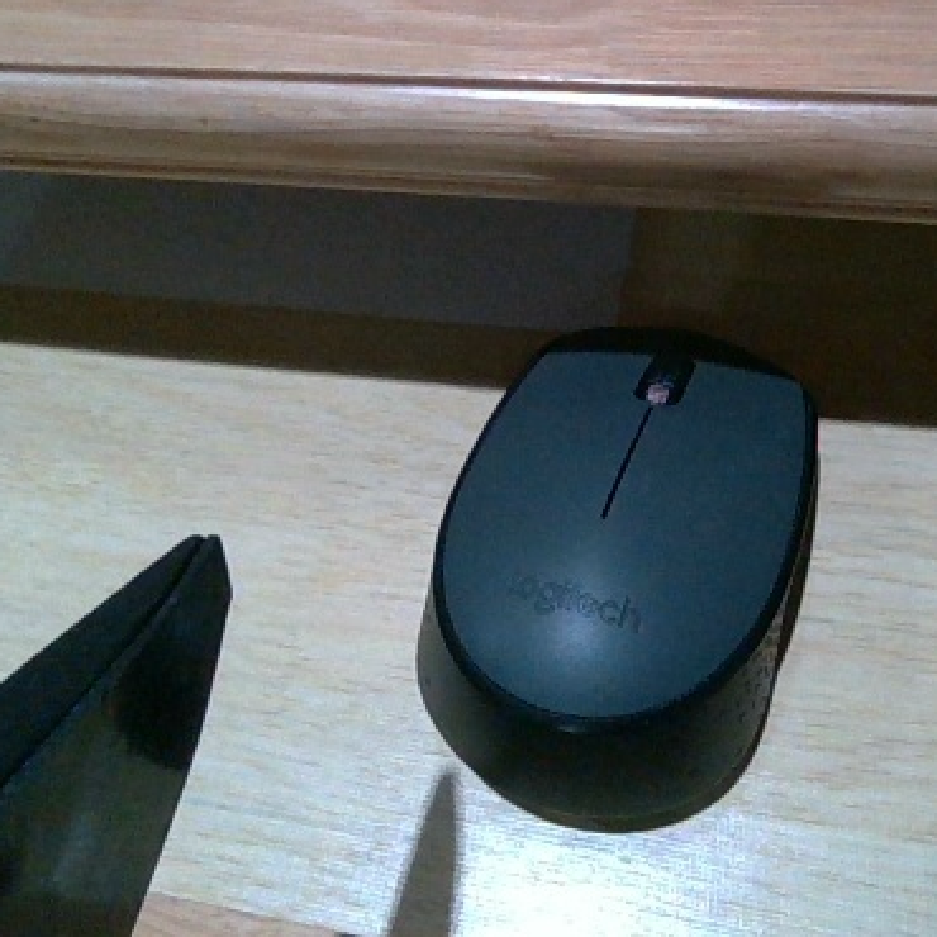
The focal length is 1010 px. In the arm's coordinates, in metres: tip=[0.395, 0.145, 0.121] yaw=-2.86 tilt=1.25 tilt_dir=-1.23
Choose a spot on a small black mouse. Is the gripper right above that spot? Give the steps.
Small black mouse: at (629, 573)
Spot straight below the gripper: (650, 773)
Error right in the image ~ 0.000 m
Error up in the image ~ 0.027 m
Image right, in the arm's axes = (cos(yaw), sin(yaw)) = (cos(-2.86), sin(-2.86)) = (-0.961, -0.278)
Image up, in the arm's axes = (-sin(yaw), cos(yaw)) = (0.278, -0.961)
Move = error right * image right + error up * image up = 0.000 * (-0.961, -0.278) + 0.027 * (0.278, -0.961) = (0.008, -0.026) m
Goal = tip + move = (0.395, 0.145) + (0.008, -0.026) = (0.403, 0.119) m
Length of the move = sqrt(0.008**2 + (-0.026)**2) = 0.027 m
Lined up (within 0.02 m)? 0.027 >= 0.02, so no
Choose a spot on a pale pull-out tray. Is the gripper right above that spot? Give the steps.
Pale pull-out tray: at (21, 533)
Spot straight below the gripper: (650, 773)
Error right in the image ~ -0.128 m
Error up in the image ~ 0.058 m
Image right, in the arm's axes = (cos(yaw), sin(yaw)) = (cos(-2.86), sin(-2.86)) = (-0.961, -0.278)
Image up, in the arm's axes = (-sin(yaw), cos(yaw)) = (0.278, -0.961)
Move = error right * image right + error up * image up = -0.128 * (-0.961, -0.278) + 0.058 * (0.278, -0.961) = (0.139, -0.020) m
Goal = tip + move = (0.395, 0.145) + (0.139, -0.020) = (0.534, 0.125) m
Length of the move = sqrt(0.139**2 + (-0.020)**2) = 0.140 m
Lined up (within 0.02 m)? 0.140 >= 0.02, so no
